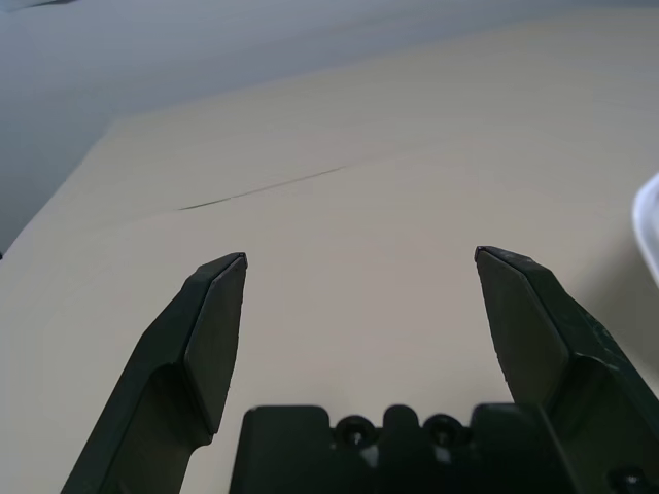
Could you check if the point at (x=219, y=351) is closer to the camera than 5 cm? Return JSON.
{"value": false}
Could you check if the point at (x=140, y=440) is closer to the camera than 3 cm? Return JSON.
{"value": false}
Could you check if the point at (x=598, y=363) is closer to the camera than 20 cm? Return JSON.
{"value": true}
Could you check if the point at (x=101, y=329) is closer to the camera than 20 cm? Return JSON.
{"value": false}
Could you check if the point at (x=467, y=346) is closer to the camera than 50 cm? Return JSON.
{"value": true}
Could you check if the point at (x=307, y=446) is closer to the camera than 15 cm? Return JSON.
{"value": true}
